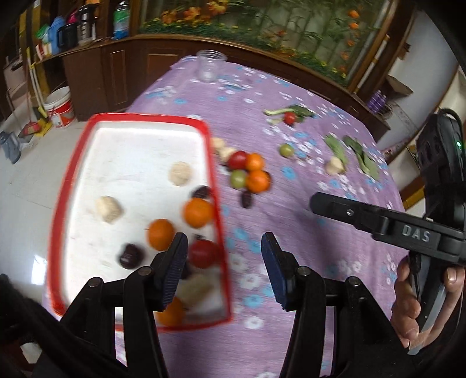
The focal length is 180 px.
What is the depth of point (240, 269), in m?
0.209
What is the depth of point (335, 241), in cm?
26.0
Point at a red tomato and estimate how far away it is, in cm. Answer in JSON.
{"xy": [204, 252], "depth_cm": 18.3}
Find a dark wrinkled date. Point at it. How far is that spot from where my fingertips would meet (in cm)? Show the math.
Where the fingertips would meet: pixel (223, 237), depth ≈ 13.1 cm
Dark wrinkled date: pixel (246, 196), depth ≈ 25.3 cm
Forward = object depth − fingertip depth = 25.3 − 13.1 = 12.2 cm
Right of the fingertips ≈ 3.2 cm
Down from the fingertips ≈ -2.7 cm
Total distance = √(forward² + right² + down²) = √(12.2² + 3.2² + (-2.7)²) = 12.9 cm
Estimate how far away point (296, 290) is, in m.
0.065
